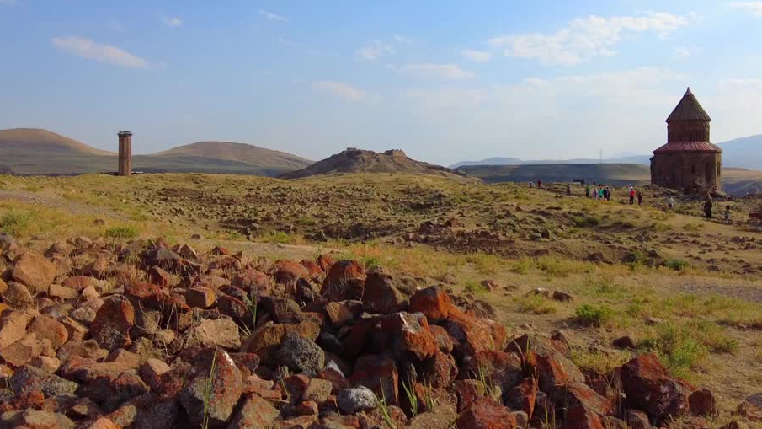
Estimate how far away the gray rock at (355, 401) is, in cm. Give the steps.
Edges: (336, 403), (377, 397)
True size ~ 25.3 cm
Apparent size = sqrt((377 - 336)**2 + (403 - 397)**2) = 41 px
Focal length ~ 570 px
Depth = focal length * true size / apparent size = 570 * 25.3 / 41 = 351.7 cm
